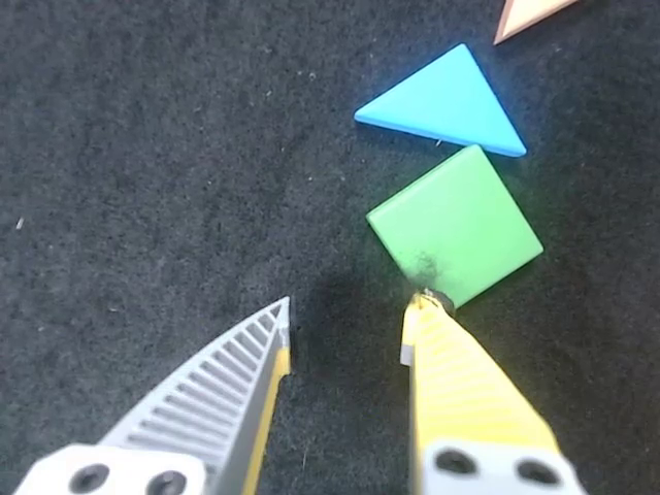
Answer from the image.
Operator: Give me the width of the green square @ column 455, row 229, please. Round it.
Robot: 0.04 m
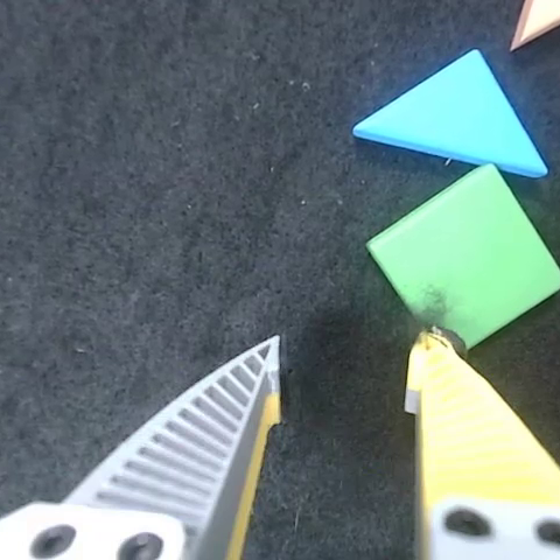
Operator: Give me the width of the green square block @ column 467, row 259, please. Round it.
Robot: 0.03 m
